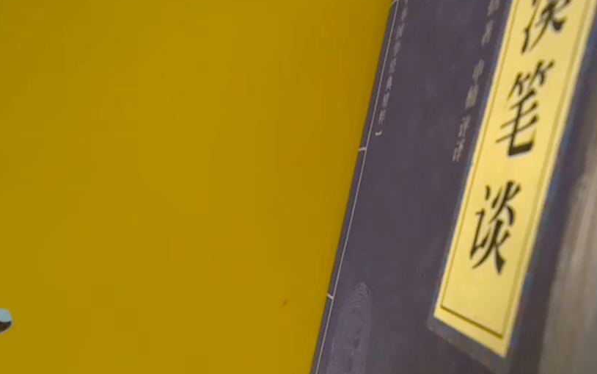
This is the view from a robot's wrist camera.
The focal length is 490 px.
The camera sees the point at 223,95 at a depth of 17 centimeters.
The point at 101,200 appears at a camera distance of 16 centimeters.
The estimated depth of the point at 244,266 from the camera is 17 centimeters.
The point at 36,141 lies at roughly 15 centimeters from the camera.
